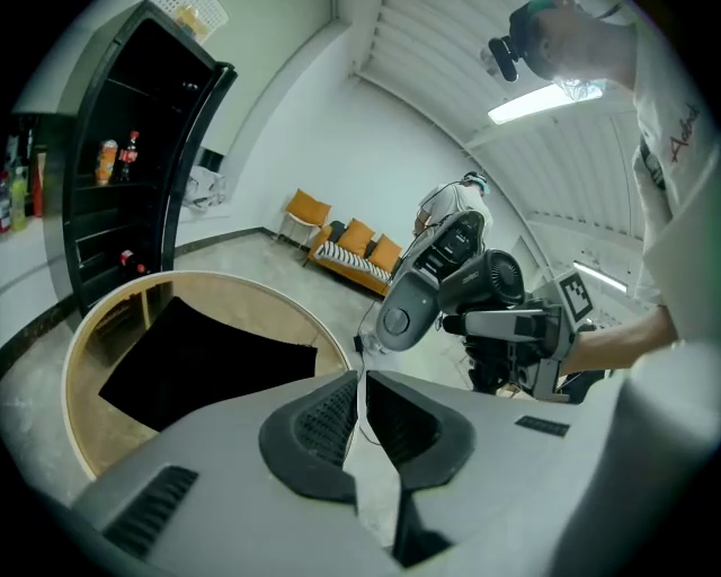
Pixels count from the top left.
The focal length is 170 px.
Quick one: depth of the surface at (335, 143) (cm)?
About 192.8 cm
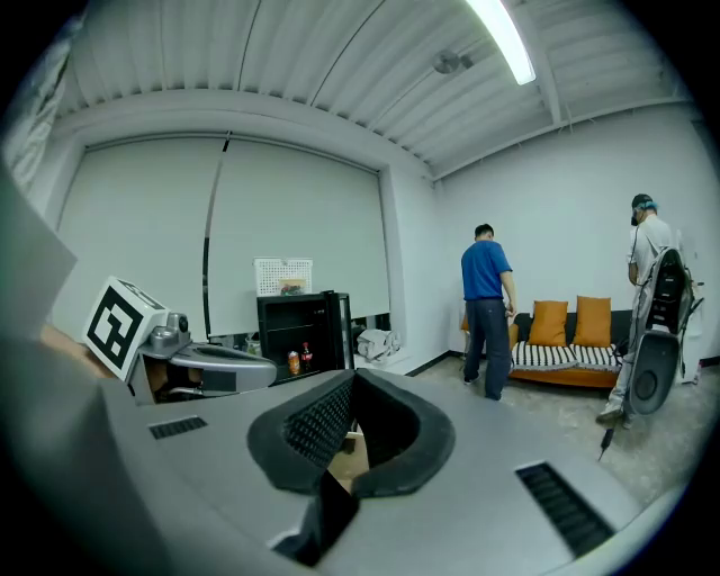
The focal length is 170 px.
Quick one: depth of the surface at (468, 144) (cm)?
About 168.5 cm
